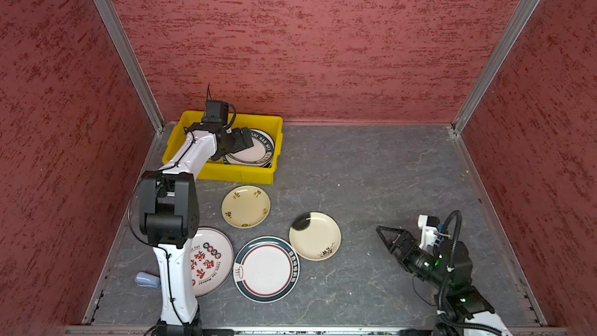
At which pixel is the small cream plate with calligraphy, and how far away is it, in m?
(245, 206), 0.994 m
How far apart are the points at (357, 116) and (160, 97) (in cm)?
76.7
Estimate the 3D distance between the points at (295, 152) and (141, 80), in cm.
59.9
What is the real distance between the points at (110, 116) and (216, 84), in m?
0.360
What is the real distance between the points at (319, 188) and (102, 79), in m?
0.741
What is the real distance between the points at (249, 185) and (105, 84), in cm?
53.3
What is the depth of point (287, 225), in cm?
96.6
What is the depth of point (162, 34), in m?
0.992
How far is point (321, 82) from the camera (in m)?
1.124
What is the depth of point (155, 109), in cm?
121.4
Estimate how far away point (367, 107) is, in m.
1.223
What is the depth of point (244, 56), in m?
1.043
